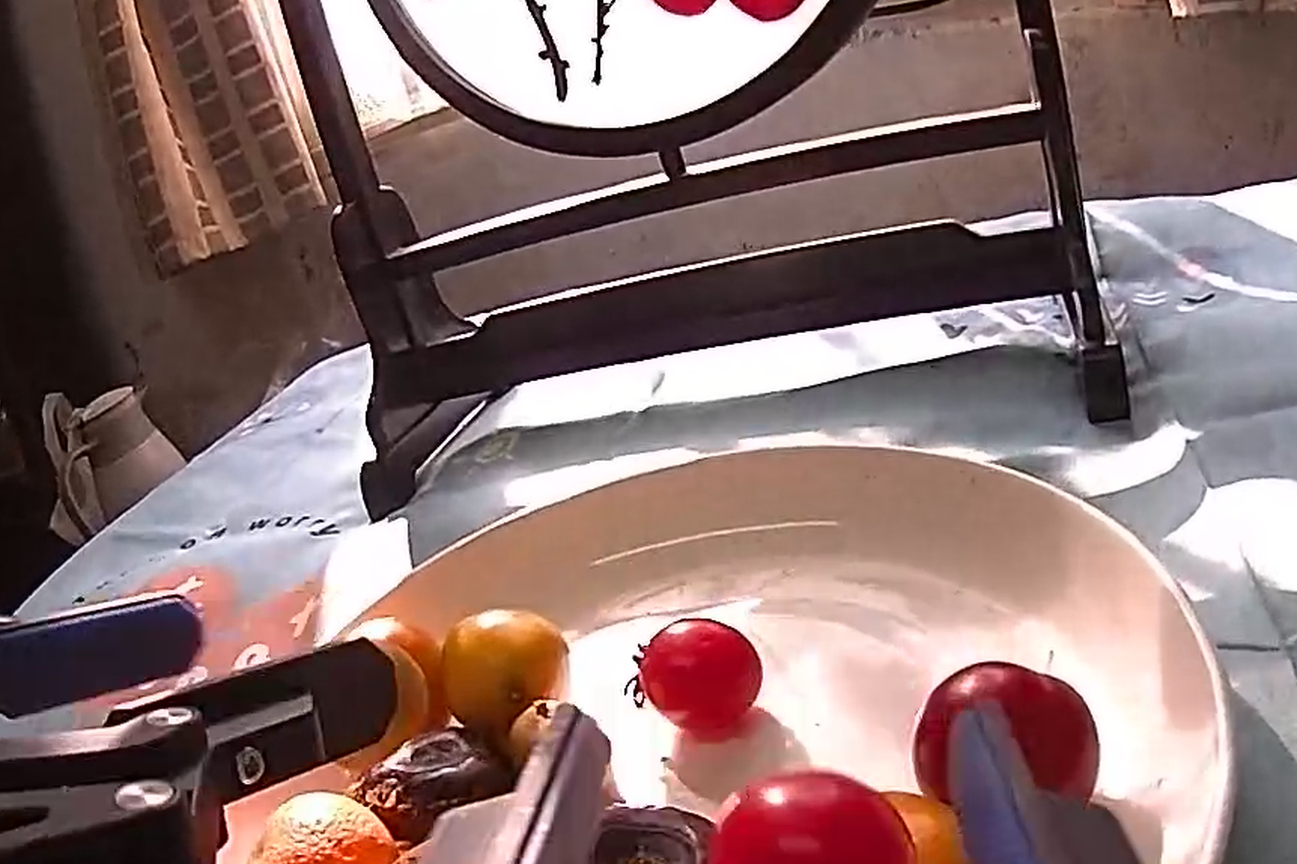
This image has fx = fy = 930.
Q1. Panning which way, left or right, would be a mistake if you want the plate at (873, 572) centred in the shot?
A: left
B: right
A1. A: left

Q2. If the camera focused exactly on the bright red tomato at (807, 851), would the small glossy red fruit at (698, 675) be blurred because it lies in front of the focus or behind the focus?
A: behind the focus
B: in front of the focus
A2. A: behind the focus

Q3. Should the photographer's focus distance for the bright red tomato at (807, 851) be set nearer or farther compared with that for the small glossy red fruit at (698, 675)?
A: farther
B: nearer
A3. B: nearer

